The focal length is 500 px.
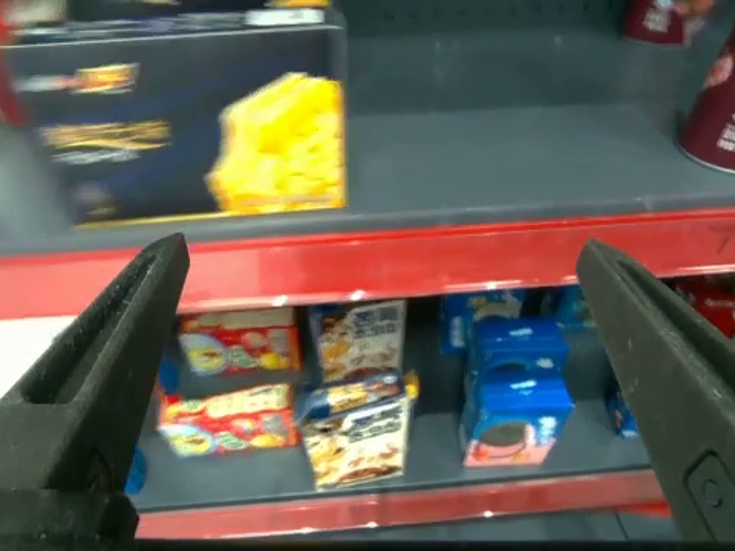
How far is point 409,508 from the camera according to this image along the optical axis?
58.8 centimetres

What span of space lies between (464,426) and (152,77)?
0.510 meters

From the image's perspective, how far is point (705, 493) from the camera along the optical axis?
8.1cm

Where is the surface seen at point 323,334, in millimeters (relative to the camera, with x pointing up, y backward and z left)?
(-72, -604, 53)

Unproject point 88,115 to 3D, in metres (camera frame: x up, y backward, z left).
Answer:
(0.082, -0.247, 0.143)

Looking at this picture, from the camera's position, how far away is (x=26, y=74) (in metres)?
0.230

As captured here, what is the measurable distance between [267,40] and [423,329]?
55.9cm

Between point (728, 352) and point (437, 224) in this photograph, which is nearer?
point (728, 352)

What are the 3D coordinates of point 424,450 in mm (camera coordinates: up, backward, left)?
(-219, -622, -71)

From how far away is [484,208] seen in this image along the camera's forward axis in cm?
30.1

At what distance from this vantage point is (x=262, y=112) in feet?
0.840

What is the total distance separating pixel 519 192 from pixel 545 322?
0.339 metres

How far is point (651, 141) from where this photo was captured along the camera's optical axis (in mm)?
354

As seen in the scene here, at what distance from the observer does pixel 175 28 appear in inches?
9.23

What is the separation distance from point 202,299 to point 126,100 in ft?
0.383

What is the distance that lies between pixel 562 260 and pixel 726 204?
10.6 cm

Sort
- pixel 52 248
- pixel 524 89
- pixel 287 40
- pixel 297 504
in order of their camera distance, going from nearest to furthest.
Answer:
pixel 287 40 → pixel 52 248 → pixel 524 89 → pixel 297 504

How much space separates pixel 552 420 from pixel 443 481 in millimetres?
151

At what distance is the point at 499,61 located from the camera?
448 millimetres

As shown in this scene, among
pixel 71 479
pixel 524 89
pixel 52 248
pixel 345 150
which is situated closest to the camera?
pixel 71 479

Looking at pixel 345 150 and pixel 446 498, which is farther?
pixel 446 498

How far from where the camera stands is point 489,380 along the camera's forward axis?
1.823ft

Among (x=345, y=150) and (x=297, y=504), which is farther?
(x=297, y=504)
